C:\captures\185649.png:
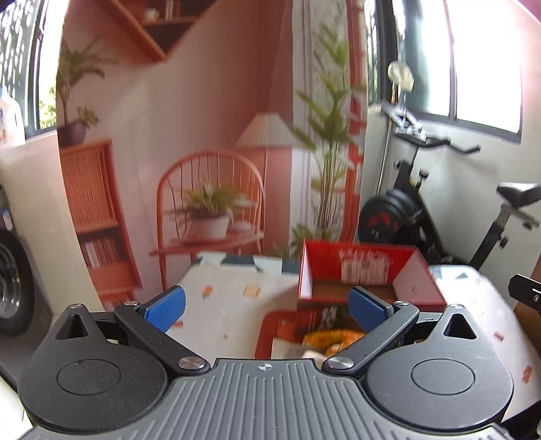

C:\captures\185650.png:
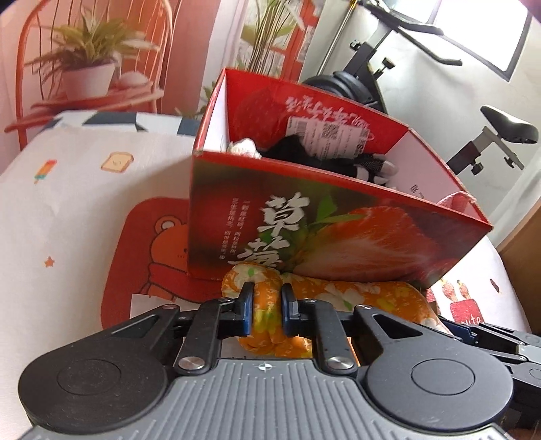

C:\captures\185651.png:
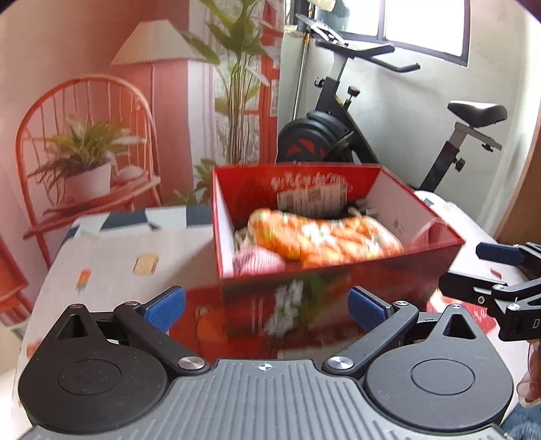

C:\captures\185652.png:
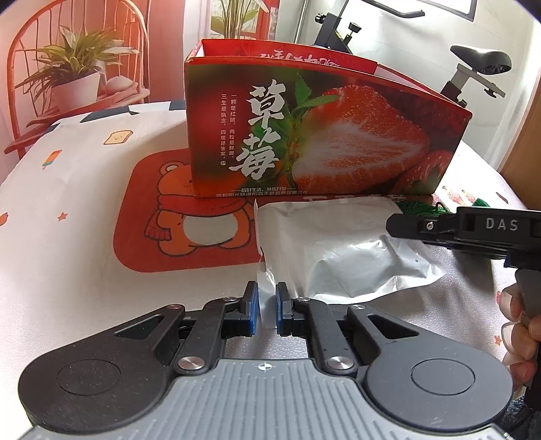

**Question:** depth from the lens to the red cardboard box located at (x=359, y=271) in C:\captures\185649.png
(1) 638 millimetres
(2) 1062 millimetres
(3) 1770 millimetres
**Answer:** 1

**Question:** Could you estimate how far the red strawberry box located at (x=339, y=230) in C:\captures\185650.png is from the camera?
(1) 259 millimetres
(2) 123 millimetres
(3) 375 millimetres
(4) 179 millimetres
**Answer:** 4

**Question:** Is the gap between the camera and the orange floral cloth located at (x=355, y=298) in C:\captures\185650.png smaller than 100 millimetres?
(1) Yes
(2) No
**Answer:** 2

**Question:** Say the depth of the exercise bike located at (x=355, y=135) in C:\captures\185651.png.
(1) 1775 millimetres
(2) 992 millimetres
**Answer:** 2

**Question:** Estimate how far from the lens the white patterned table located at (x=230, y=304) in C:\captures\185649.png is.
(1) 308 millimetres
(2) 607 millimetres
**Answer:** 2

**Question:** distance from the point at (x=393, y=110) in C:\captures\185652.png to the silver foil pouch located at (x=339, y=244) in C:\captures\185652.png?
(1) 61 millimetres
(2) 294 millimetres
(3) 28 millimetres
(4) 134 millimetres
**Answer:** 4

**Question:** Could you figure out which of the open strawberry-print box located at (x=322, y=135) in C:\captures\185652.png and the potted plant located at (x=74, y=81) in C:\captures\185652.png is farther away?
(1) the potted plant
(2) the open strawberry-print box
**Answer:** 1

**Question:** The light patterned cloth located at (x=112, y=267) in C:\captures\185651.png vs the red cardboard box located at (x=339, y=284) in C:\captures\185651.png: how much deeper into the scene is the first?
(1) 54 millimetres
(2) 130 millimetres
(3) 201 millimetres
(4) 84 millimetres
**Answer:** 2

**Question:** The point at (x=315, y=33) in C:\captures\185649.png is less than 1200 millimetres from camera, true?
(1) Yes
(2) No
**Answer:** 1

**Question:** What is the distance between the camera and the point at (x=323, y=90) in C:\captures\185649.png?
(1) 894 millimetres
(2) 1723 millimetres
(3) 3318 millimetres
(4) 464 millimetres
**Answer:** 1

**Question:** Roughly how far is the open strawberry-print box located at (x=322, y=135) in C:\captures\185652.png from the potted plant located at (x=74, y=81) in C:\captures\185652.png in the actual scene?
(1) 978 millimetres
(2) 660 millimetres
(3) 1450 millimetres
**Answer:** 2

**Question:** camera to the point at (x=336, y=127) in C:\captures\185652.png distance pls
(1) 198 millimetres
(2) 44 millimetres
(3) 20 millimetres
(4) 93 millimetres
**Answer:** 1

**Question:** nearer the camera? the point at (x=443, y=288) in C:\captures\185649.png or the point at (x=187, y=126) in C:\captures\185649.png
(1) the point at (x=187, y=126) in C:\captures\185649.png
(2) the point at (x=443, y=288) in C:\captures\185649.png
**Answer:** 2

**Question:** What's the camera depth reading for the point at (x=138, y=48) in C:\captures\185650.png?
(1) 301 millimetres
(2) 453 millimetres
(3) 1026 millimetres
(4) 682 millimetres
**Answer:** 2

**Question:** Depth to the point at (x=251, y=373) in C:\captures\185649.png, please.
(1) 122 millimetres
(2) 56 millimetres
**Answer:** 2

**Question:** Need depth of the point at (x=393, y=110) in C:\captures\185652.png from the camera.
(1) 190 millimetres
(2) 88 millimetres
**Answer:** 1

